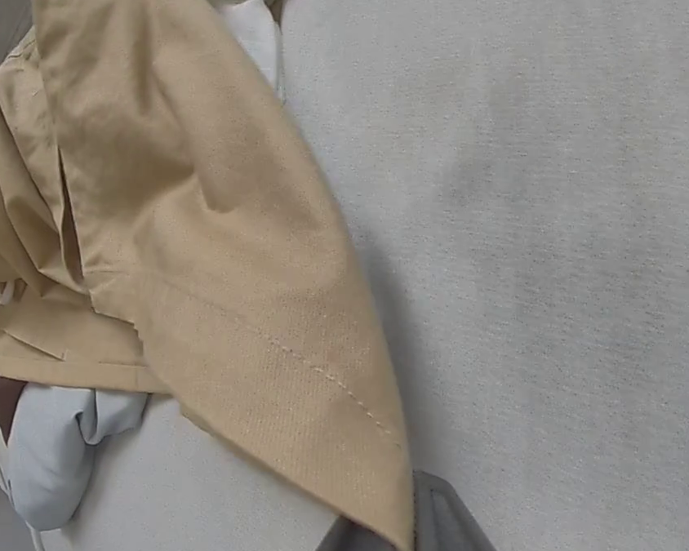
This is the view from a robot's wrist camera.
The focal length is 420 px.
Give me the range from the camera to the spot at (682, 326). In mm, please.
87 millimeters
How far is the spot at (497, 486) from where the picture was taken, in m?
0.110 meters
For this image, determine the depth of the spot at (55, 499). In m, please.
0.255 meters
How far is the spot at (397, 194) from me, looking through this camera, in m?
0.151 meters
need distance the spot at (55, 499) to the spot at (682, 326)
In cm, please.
36.8 centimeters
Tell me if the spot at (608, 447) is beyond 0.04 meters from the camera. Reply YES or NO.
YES
